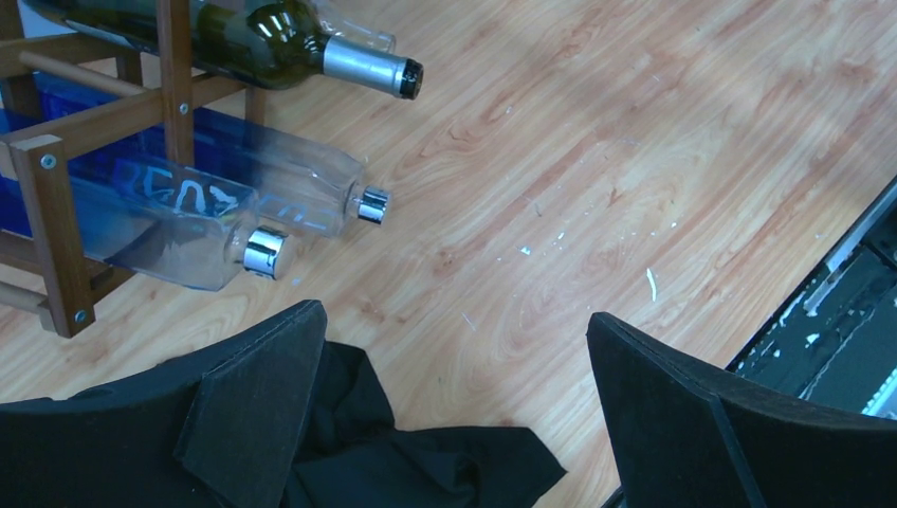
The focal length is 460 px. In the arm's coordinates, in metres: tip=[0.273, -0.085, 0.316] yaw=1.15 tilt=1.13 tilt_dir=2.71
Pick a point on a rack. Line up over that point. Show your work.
Rack: at (38, 148)
Where the gripper would land: (445, 355)
Error right in the image: about -0.203 m
Error up in the image: about 0.083 m
Image right, in the arm's axes = (cos(yaw), sin(yaw)) = (cos(1.15), sin(1.15)) = (0.408, 0.913)
Image up, in the arm's axes = (-sin(yaw), cos(yaw)) = (-0.913, 0.408)
Move = error right * image right + error up * image up = -0.203 * (0.408, 0.913) + 0.083 * (-0.913, 0.408) = (-0.159, -0.151) m
Target = tip + move = (0.273, -0.085) + (-0.159, -0.151) = (0.114, -0.236) m
Length of the move = sqrt((-0.159)^2 + (-0.151)^2) = 0.219 m
Lined up before moving (within 0.02 m)? 0.219 >= 0.02, so no
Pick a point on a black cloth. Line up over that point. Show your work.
Black cloth: at (365, 465)
Where the gripper would land: (445, 355)
Error right in the image: about -0.060 m
Error up in the image: about -0.088 m
Image right, in the arm's axes = (cos(yaw), sin(yaw)) = (cos(1.15), sin(1.15)) = (0.408, 0.913)
Image up, in the arm's axes = (-sin(yaw), cos(yaw)) = (-0.913, 0.408)
Move = error right * image right + error up * image up = -0.060 * (0.408, 0.913) + (-0.088) * (-0.913, 0.408) = (0.056, -0.091) m
Target = tip + move = (0.273, -0.085) + (0.056, -0.091) = (0.329, -0.176) m
Length of the move = sqrt(0.056^2 + (-0.091)^2) = 0.107 m
Lined up before moving (within 0.02 m)? 0.107 >= 0.02, so no
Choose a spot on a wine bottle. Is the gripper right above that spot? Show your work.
Wine bottle: at (182, 233)
Where the gripper would land: (445, 355)
Error right in the image: about -0.168 m
Error up in the image: about 0.063 m
Image right, in the arm's axes = (cos(yaw), sin(yaw)) = (cos(1.15), sin(1.15)) = (0.408, 0.913)
Image up, in the arm's axes = (-sin(yaw), cos(yaw)) = (-0.913, 0.408)
Move = error right * image right + error up * image up = -0.168 * (0.408, 0.913) + 0.063 * (-0.913, 0.408) = (-0.126, -0.128) m
Target = tip + move = (0.273, -0.085) + (-0.126, -0.128) = (0.147, -0.213) m
Length of the move = sqrt((-0.126)^2 + (-0.128)^2) = 0.180 m
Lined up (within 0.02 m)? 0.180 >= 0.02, so no
